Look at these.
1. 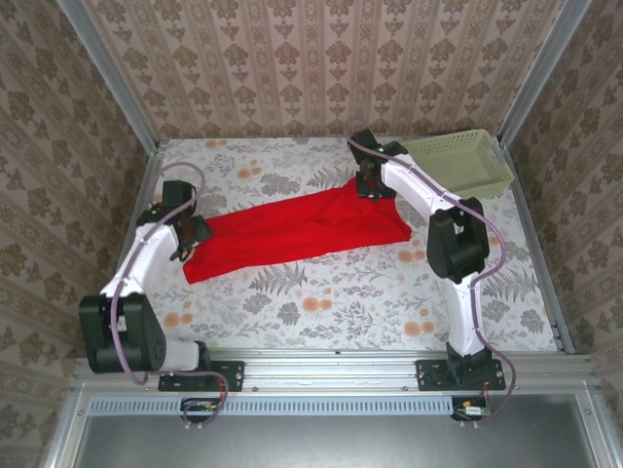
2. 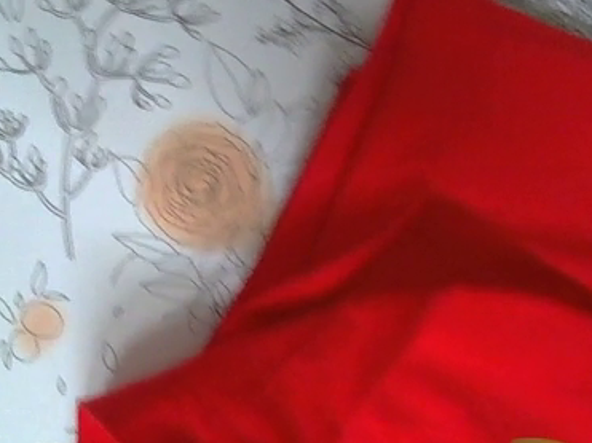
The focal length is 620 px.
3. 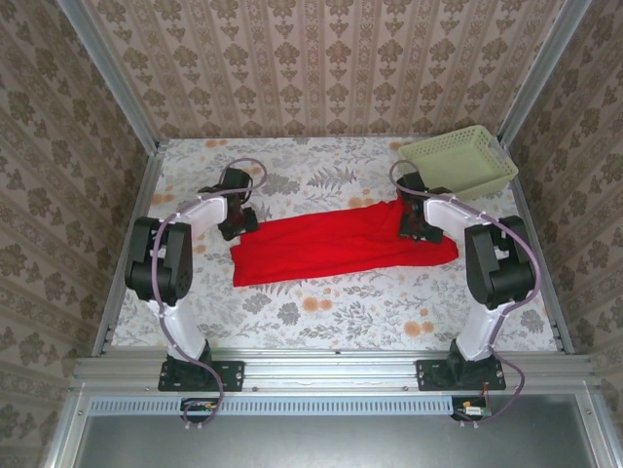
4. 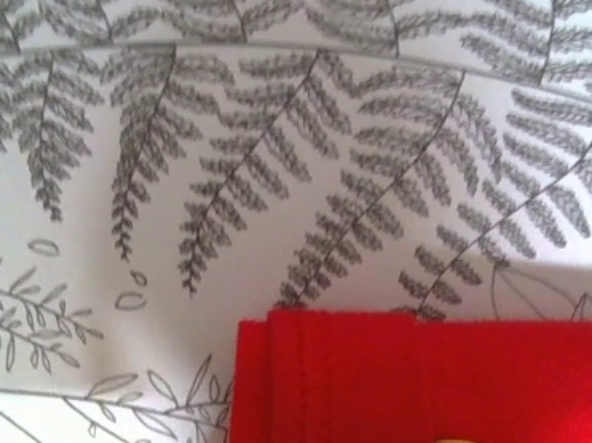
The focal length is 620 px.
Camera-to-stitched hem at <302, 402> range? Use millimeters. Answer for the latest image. 91
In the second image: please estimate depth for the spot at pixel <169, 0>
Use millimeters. 196
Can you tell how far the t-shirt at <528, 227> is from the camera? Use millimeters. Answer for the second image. 194
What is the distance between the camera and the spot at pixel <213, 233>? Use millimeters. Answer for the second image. 195
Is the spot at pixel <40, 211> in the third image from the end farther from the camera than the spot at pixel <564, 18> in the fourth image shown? Yes.
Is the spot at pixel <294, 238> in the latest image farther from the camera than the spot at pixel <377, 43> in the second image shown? No.
